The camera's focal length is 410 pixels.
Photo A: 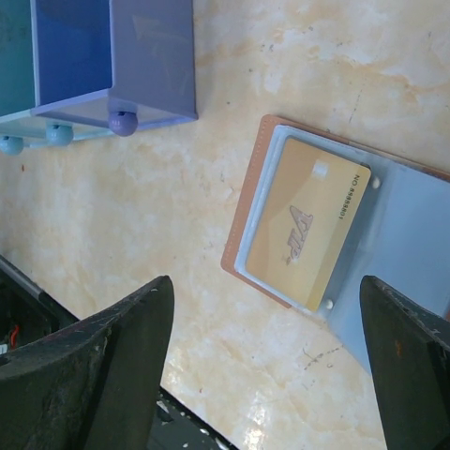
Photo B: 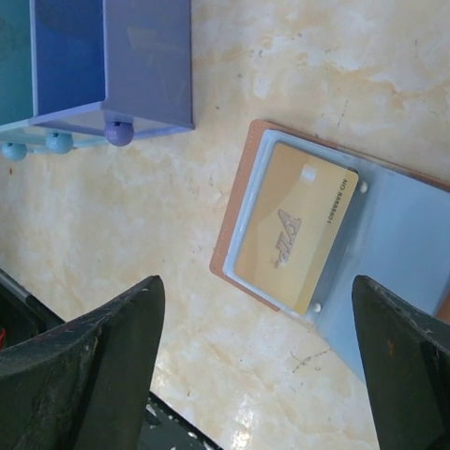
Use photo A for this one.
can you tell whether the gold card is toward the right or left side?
Right
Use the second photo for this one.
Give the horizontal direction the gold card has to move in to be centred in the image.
Left
